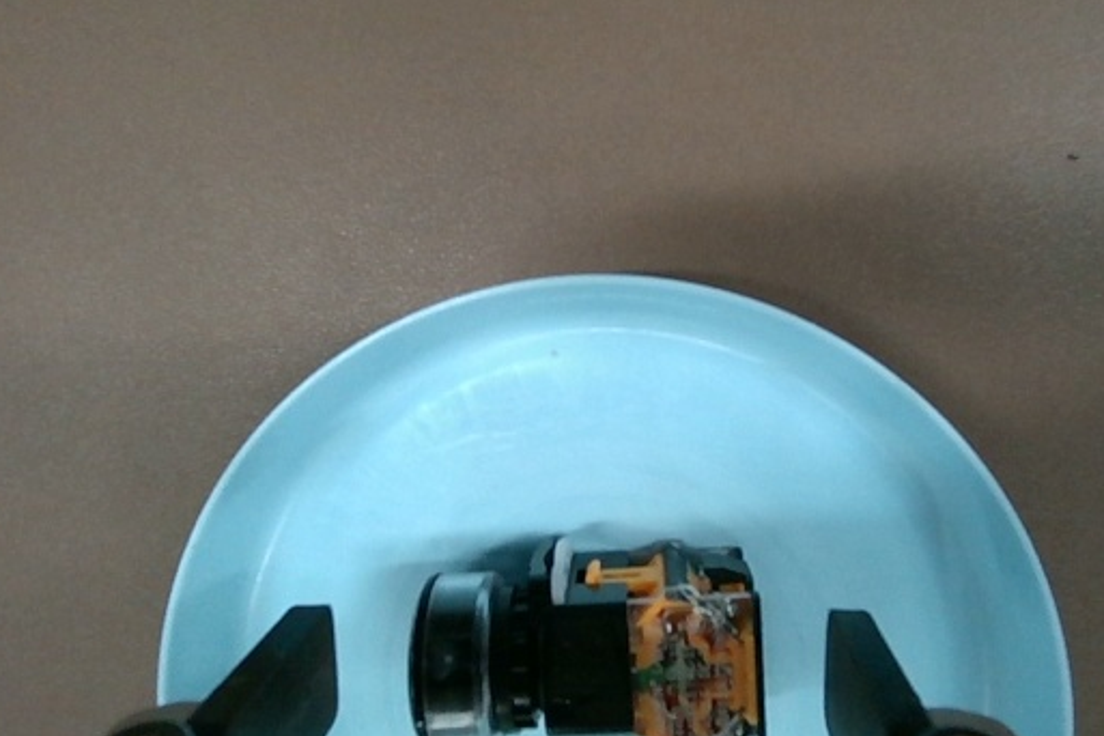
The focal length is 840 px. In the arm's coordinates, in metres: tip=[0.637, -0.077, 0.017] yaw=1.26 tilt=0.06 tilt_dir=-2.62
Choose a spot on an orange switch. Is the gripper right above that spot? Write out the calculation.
Orange switch: pixel (595, 678)
Going straight down, the gripper lands at: (580, 656)
Offset right in the picture ~ 0.004 m
Offset up in the picture ~ 0.000 m
Picture right, in the arm's axes = (cos(yaw), sin(yaw)) = (cos(1.26), sin(1.26)) = (0.306, 0.952)
Picture up, in the arm's axes = (-sin(yaw), cos(yaw)) = (-0.952, 0.306)
Move = offset right * picture right + offset up * picture up = 0.004 * (0.306, 0.952) + 0.000 * (-0.952, 0.306) = (0.001, 0.004) m
New position = tip + move = (0.637, -0.077) + (0.001, 0.004) = (0.638, -0.073) m
Length of the move = sqrt(0.001**2 + 0.004**2) = 0.004 m
Lined up (within 0.02 m)? 0.004 < 0.02, so yes
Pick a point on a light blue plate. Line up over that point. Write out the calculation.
Light blue plate: pixel (586, 343)
Going straight down, the gripper lands at: (580, 656)
Offset right in the picture ~ 0.001 m
Offset up in the picture ~ 0.061 m
Picture right, in the arm's axes = (cos(yaw), sin(yaw)) = (cos(1.26), sin(1.26)) = (0.306, 0.952)
Picture up, in the arm's axes = (-sin(yaw), cos(yaw)) = (-0.952, 0.306)
Move = offset right * picture right + offset up * picture up = 0.001 * (0.306, 0.952) + 0.061 * (-0.952, 0.306) = (-0.058, 0.020) m
New position = tip + move = (0.637, -0.077) + (-0.058, 0.020) = (0.579, -0.057) m
Length of the move = sqrt((-0.058)**2 + 0.020**2) = 0.061 m
Lined up before moving (within 0.02 m)? 0.061 >= 0.02, so no
